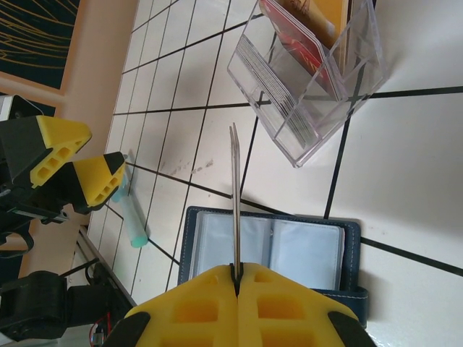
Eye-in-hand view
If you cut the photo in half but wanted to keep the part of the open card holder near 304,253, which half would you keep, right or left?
Right
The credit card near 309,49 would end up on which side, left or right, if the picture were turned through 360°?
Right
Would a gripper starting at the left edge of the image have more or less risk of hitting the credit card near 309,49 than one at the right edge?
Less
